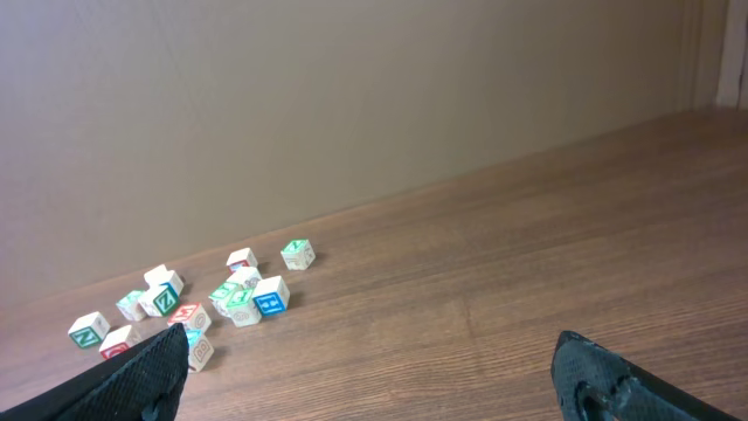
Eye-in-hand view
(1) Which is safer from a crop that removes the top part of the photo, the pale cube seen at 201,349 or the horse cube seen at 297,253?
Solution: The pale cube
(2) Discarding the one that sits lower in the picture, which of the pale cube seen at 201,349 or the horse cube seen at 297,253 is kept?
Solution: The horse cube
